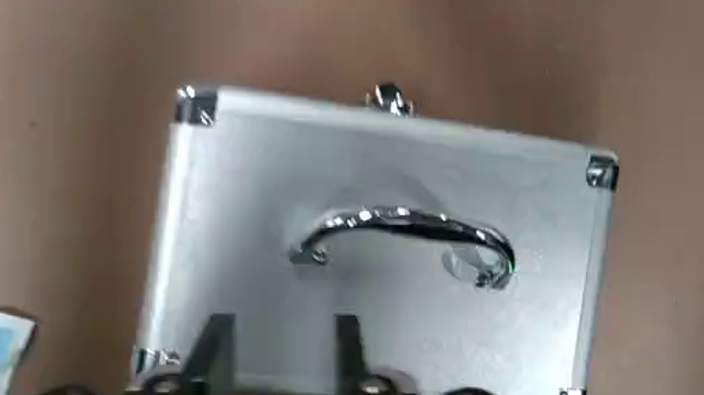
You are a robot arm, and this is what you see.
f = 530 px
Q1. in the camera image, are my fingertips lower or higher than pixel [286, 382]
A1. higher

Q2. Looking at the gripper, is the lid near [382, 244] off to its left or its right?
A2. right

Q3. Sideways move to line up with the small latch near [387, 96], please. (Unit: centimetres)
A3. 5.2 centimetres right

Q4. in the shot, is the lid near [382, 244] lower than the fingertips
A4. no

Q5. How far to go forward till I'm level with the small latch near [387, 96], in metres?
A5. roughly 0.196 metres

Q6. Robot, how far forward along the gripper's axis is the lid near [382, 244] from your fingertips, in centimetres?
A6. roughly 12.2 centimetres

